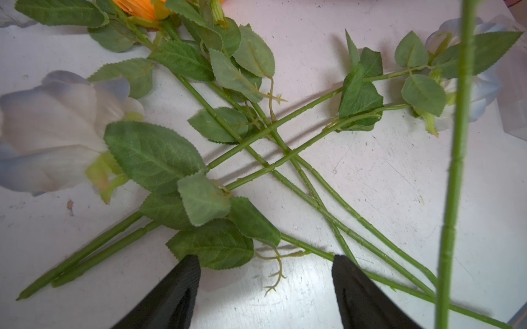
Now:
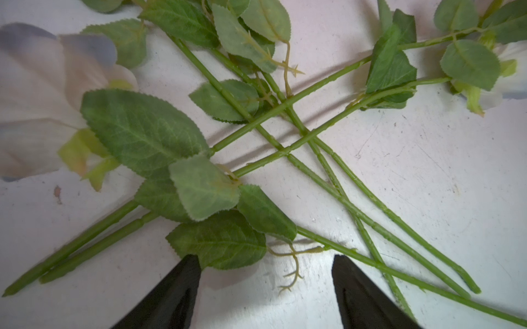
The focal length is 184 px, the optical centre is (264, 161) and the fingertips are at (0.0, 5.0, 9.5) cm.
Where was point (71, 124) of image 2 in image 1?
[95, 149]
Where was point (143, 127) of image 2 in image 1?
[152, 150]
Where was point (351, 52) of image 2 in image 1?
[327, 83]
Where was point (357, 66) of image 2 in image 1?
[331, 95]
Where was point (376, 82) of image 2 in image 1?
[347, 109]
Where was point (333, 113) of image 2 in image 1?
[312, 134]
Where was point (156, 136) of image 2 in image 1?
[162, 157]
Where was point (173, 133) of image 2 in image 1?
[177, 155]
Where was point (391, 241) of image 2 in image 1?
[364, 246]
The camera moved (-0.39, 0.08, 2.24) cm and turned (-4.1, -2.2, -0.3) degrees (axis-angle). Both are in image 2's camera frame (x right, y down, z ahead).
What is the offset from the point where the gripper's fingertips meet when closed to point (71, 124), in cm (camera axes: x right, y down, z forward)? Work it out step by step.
In image 1: (95, 149)
Lens distortion: small
With the camera's turn undone = (95, 149) rotated by (4.1, 2.2, 0.3) degrees = (107, 135)
Parallax in x = 107 − 71 = 36 px
Pixels from centre = 107 − 264 = -157 px
Depth = (focal length × move right − pixels from centre × move ahead) / parallax = (184 × (-0.39) − (-157) × 2.24) / 36 = (-71.76 − (-351.68)) / 36 = 279.92 / 36 = 7.8 cm
Right of the camera = (x − centre x) × depth / focal length = (71 − 264) × 7.8 / 184 = -8.2 cm
Down from the camera = (y − centre y) × depth / focal length = (124 − 161) × 7.8 / 184 = -1.6 cm
Offset = (right, down, depth) − fingertips = (-8.2, -1.6, 7.8) − (0.0, 5.0, 9.5) = (-8.2, -6.6, -1.7) cm
Would the fingertips close on that exact spot? no
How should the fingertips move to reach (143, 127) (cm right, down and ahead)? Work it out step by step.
In image 1: (152, 150)
Lens distortion: small
With the camera's turn undone = (152, 150) rotated by (4.1, 2.2, 0.3) degrees = (161, 137)
Parallax in x = 161 − 143 = 18 px
Pixels from centre = 161 − 264 = -103 px
Depth = (focal length × move right − pixels from centre × move ahead) / parallax = (184 × (-0.39) − (-103) × 2.24) / 18 = (-71.76 − (-230.72)) / 18 = 158.96 / 18 = 8.8 cm
Right of the camera = (x − centre x) × depth / focal length = (143 − 264) × 8.8 / 184 = -5.8 cm
Down from the camera = (y − centre y) × depth / focal length = (127 − 161) × 8.8 / 184 = -1.6 cm
Offset = (right, down, depth) − fingertips = (-5.8, -1.6, 8.8) − (0.0, 5.0, 9.5) = (-5.8, -6.6, -0.7) cm
Would the fingertips close on that exact spot? no
